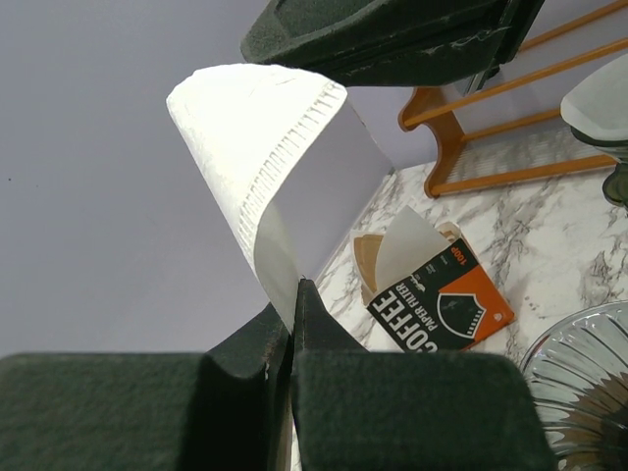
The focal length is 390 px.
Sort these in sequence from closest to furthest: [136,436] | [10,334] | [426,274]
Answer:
[136,436], [426,274], [10,334]

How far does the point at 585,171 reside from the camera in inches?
22.22

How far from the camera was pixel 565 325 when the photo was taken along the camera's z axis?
206 mm

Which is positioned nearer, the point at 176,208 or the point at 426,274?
the point at 426,274

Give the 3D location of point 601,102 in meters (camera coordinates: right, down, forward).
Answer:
(0.214, -0.104, 0.286)

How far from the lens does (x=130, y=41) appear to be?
622mm

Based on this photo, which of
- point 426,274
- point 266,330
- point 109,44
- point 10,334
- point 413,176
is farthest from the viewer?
point 413,176

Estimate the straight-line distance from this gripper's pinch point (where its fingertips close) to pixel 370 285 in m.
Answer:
0.316

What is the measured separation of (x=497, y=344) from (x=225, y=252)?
479 millimetres

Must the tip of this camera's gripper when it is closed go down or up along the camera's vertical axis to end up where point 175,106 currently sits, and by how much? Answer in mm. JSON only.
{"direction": "up", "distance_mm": 56}

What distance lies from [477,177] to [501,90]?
18.1cm

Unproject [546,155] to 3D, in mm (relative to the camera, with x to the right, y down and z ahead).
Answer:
(386, -143, 642)

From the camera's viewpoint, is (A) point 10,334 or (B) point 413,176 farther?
(B) point 413,176

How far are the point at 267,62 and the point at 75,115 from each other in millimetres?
602

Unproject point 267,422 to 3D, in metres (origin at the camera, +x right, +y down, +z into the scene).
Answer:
(-0.007, 0.027, 0.056)

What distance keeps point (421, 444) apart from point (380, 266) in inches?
16.18

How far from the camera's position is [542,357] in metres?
0.206

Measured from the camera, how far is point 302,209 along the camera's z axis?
0.839 metres

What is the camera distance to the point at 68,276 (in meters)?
0.559

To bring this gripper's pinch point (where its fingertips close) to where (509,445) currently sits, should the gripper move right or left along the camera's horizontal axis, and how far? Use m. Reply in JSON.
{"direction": "right", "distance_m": 0.021}

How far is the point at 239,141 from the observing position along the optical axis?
0.089 meters

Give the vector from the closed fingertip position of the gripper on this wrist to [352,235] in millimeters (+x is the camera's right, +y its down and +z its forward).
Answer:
(48, -24, 300)

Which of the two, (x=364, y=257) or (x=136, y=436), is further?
(x=364, y=257)

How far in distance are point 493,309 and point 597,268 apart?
0.422 ft

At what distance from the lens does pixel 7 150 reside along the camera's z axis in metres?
0.516

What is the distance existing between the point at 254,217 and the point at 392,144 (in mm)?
940

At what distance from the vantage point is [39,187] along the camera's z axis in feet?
1.763
